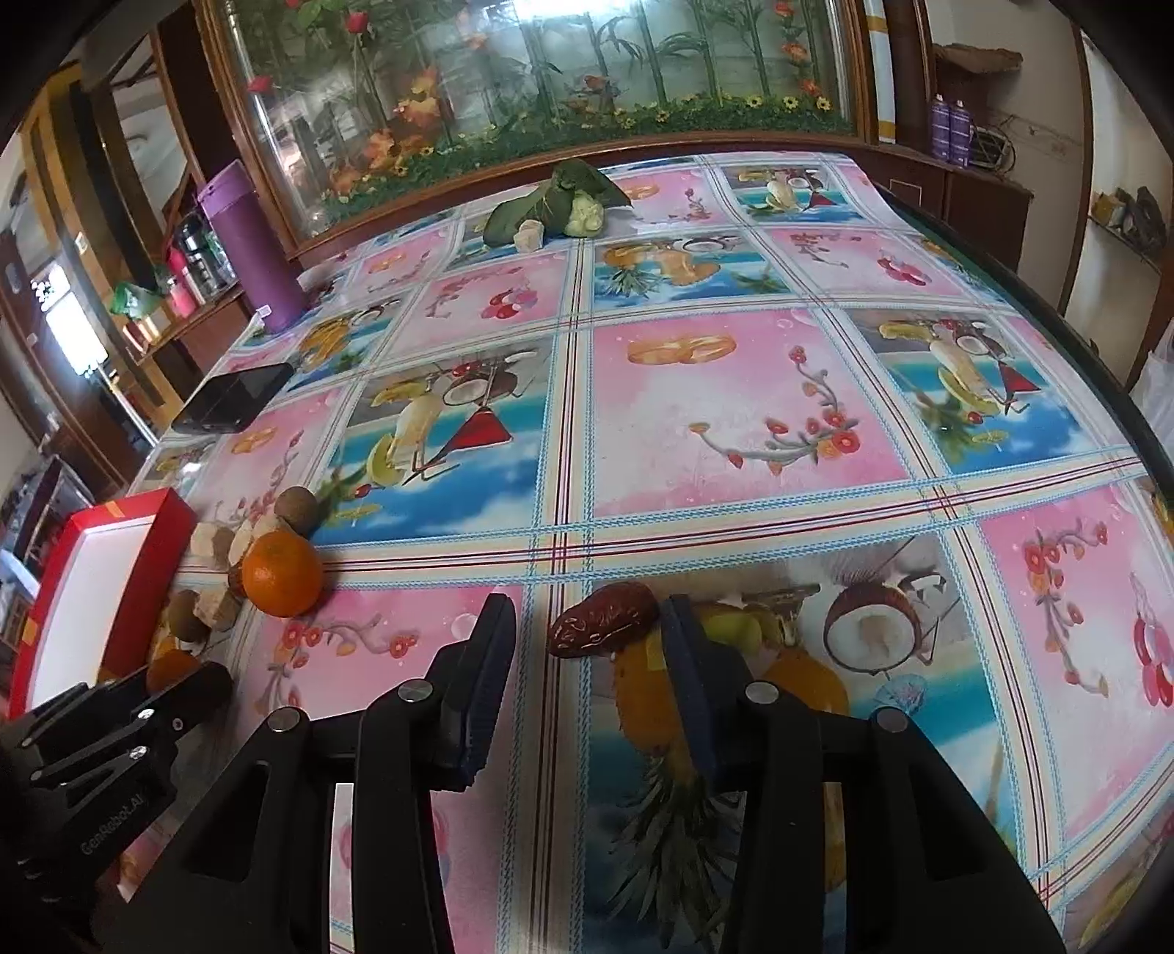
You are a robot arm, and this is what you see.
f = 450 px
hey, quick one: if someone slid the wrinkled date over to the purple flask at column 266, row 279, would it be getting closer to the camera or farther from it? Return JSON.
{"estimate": "farther"}
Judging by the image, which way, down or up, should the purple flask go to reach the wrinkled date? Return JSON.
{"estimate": "down"}
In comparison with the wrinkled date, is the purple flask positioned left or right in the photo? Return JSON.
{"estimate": "left"}
